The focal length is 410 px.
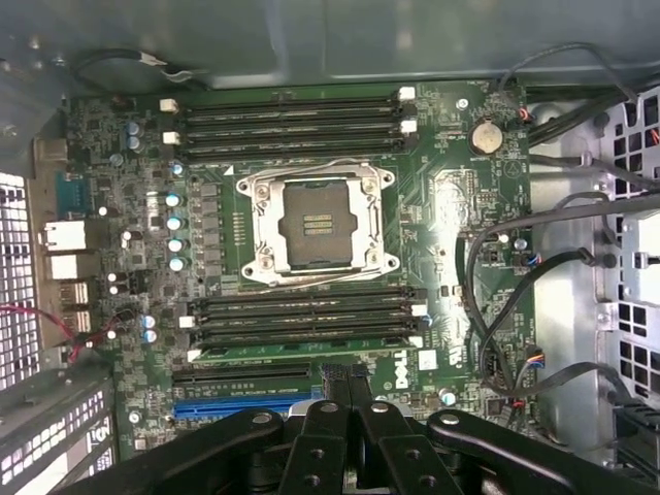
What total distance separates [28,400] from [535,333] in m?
0.32

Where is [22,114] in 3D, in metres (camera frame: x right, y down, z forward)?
(-0.152, -0.068, 0.199)

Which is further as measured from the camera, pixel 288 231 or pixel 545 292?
pixel 545 292

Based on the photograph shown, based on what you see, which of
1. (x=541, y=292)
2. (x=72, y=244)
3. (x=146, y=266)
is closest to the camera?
(x=72, y=244)

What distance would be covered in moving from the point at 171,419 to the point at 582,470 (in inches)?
10.20

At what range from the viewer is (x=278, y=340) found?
0.27m

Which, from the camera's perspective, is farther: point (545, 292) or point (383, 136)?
point (545, 292)

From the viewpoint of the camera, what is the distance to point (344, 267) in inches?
10.60

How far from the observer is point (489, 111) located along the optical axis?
0.27 metres

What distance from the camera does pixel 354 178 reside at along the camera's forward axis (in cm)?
26.6

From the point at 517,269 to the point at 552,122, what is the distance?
0.358ft

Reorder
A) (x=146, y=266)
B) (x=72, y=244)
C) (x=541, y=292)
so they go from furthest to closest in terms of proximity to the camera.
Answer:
(x=541, y=292), (x=146, y=266), (x=72, y=244)

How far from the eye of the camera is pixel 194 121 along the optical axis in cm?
26.4

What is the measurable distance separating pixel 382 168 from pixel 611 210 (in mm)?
132

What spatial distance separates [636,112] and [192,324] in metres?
0.32

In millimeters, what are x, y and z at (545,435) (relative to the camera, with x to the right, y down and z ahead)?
(150, 127, 279)

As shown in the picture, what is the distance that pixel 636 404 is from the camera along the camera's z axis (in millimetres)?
243

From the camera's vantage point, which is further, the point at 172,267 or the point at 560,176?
the point at 560,176

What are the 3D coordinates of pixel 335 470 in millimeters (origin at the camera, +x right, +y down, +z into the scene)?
(1, 41, 76)

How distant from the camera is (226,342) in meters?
0.27

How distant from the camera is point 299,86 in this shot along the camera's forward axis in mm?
268

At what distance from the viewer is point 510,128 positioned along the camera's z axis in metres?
0.27

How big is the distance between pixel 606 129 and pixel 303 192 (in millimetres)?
222
